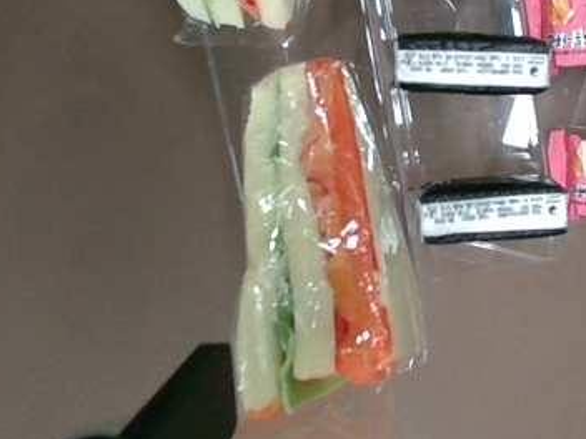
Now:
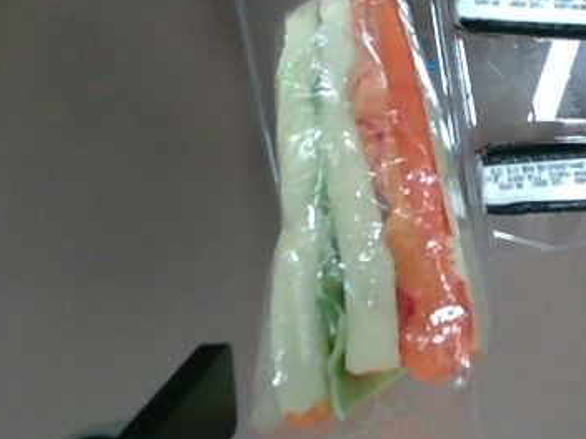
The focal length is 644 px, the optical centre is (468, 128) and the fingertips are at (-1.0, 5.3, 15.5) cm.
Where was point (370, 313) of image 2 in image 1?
[313, 333]
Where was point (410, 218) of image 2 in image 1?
[347, 258]
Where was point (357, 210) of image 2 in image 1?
[306, 252]
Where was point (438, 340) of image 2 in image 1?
[366, 353]
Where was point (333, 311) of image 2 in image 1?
[285, 332]
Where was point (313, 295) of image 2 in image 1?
[270, 320]
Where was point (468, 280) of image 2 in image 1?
[392, 305]
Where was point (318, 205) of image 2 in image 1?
[275, 248]
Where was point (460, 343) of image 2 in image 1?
[382, 356]
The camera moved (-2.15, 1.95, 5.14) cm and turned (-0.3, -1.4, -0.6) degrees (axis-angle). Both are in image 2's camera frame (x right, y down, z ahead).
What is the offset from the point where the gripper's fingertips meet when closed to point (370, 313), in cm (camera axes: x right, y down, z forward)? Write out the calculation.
Same point in image 1: (313, 333)
Lens distortion: small
Corrected for the turn = (313, 333) rotated by (0.3, 1.4, 0.6) degrees = (328, 327)
Shift in x = 328 - 370 = -42 px
Pixels from centre = 328 - 468 = -140 px
Depth = (focal length * move right - pixels from centre * move ahead) / shift = (644 * (-2.15) - (-140) * 5.14) / (-42) = (-1384.6 - (-719.6)) / (-42) = -665 / (-42) = 15.8 cm
Right of the camera = (x - centre x) * depth / focal length = (370 - 468) * 15.8 / 644 = -2.4 cm
Down from the camera = (y - centre y) * depth / focal length = (313 - 128) * 15.8 / 644 = 4.5 cm
Offset = (right, down, depth) - fingertips = (-2.4, 4.5, 15.8) - (-1.0, 5.3, 15.5) = (-1.4, -0.8, 0.3) cm
Is that point where the fingertips would close? yes
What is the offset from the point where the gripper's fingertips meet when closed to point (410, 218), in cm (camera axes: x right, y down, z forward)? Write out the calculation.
Same point in image 1: (347, 258)
Lens distortion: small
Corrected for the turn = (347, 258) rotated by (0.3, 1.4, 0.6) degrees = (362, 253)
Shift in x = 362 - 410 = -48 px
Pixels from centre = 362 - 468 = -106 px
Depth = (focal length * move right - pixels from centre * move ahead) / shift = (644 * (-2.15) - (-106) * 5.14) / (-48) = (-1384.6 - (-544.84)) / (-48) = -839.76 / (-48) = 17.5 cm
Right of the camera = (x - centre x) * depth / focal length = (410 - 468) * 17.5 / 644 = -1.6 cm
Down from the camera = (y - centre y) * depth / focal length = (218 - 128) * 17.5 / 644 = 2.4 cm
Offset = (right, down, depth) - fingertips = (-1.6, 2.4, 17.5) - (-1.0, 5.3, 15.5) = (-0.6, -2.9, 2.0) cm
Is that point where the fingertips would close? no
